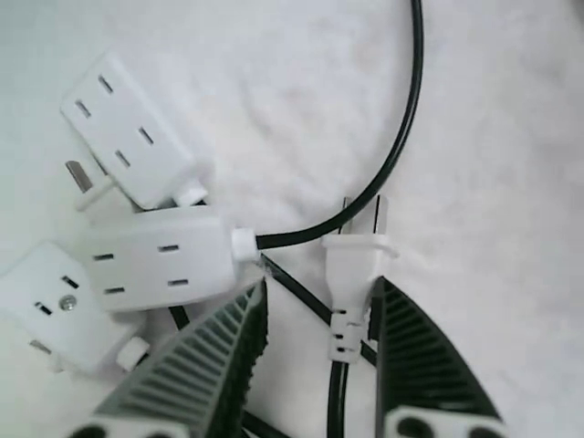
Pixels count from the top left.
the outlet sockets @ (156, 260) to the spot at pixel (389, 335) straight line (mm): 72
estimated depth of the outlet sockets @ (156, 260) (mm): 128
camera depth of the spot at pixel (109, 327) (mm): 140
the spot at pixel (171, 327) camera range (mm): 159
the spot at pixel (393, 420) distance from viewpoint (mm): 76
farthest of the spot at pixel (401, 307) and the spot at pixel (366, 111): spot at pixel (366, 111)
